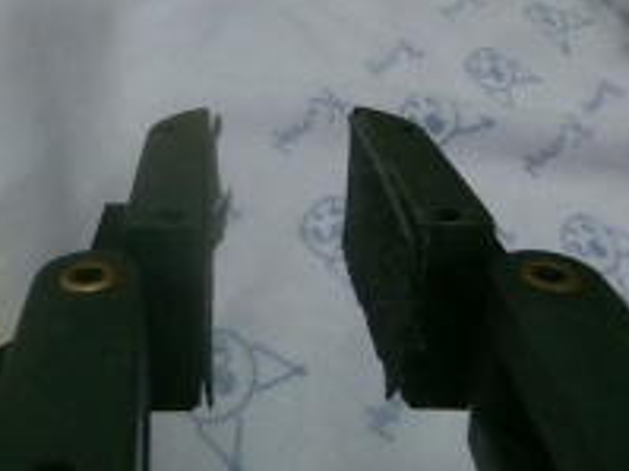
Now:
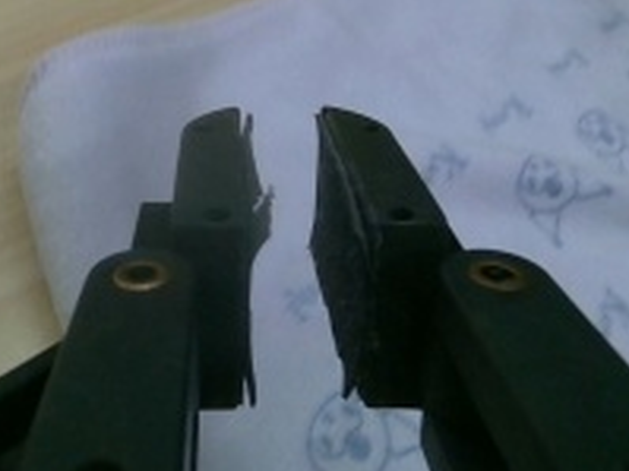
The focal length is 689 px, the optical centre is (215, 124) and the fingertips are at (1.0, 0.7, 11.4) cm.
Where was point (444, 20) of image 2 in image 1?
out of view
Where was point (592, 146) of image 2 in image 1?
[481, 83]
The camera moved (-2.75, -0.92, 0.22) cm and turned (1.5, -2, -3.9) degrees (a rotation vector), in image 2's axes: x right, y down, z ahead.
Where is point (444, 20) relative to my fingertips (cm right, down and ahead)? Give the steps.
Match in image 1: out of view, so can't triangulate
Depth ≈ 26.4 cm
Right of the camera = (x − centre x) × depth ÷ focal length = (444 − 215) × 26.4 ÷ 689 = 8.8 cm
Down from the camera = (y − centre y) × depth ÷ focal length = (20 − 124) × 26.4 ÷ 689 = -4.0 cm
Offset = (right, down, depth) − fingertips = (8.8, -4.0, 26.4) − (1.0, 0.7, 11.4) = (7.8, -4.7, 15.0) cm
Would closing now pinch that exact spot? no
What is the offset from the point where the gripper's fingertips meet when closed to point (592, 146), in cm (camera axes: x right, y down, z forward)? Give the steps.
Match in image 1: (481, 83)
Lens distortion: small
Without the rotation = (481, 83) rotated by (-1.5, 2, 3.9) degrees = (510, 120)
Disparity in x = 510 − 592 = -82 px
Pixels from centre = 510 − 215 = 295 px
Depth = (focal length × move right − pixels from centre × move ahead) ÷ disparity = (689 × (-2.75) − 295 × 0.22) ÷ (-82) = (-1894.75 − 64.9) ÷ (-82) = -1959.65 ÷ (-82) = 23.9 cm
Right of the camera = (x − centre x) × depth ÷ focal length = (592 − 215) × 23.9 ÷ 689 = 13.1 cm
Down from the camera = (y − centre y) × depth ÷ focal length = (146 − 124) × 23.9 ÷ 689 = 0.8 cm
Offset = (right, down, depth) − fingertips = (13.1, 0.8, 23.9) − (1.0, 0.7, 11.4) = (12.1, 0.1, 12.5) cm
Would closing now pinch that exact spot? no
